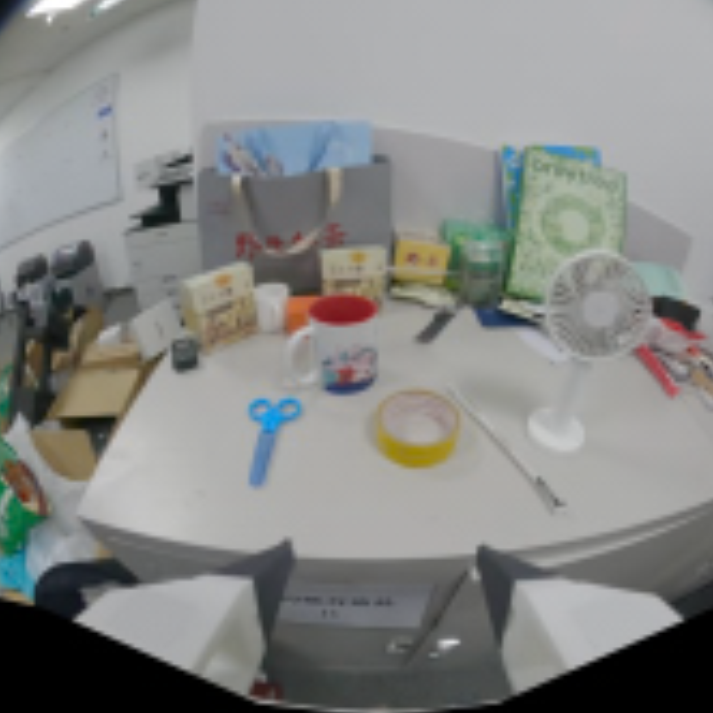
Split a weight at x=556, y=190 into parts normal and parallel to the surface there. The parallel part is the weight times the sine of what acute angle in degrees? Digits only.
66
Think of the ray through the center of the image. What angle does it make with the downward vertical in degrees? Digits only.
56
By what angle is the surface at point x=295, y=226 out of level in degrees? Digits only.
87
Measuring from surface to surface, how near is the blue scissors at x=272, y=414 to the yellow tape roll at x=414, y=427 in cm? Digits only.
9.2
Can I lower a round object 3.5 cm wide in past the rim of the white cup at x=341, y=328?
Yes.
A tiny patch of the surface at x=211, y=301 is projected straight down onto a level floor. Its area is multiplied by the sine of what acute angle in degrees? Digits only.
0
